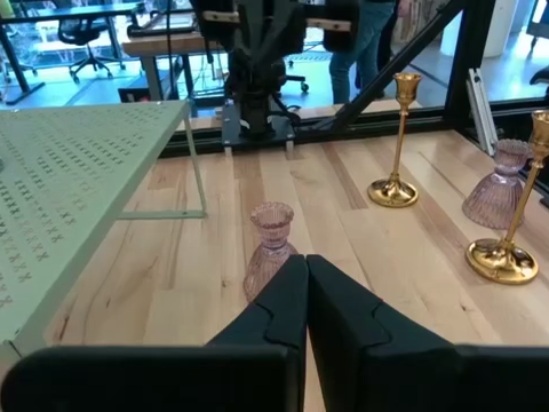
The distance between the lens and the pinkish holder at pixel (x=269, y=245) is thirty-five centimetres.
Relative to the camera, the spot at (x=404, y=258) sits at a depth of forty-one centimetres.
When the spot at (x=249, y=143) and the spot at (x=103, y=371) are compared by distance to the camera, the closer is the spot at (x=103, y=371).
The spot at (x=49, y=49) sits three hundred seventy-seven centimetres from the camera.
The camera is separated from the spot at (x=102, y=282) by forty-one centimetres.
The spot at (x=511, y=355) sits three centimetres from the camera.
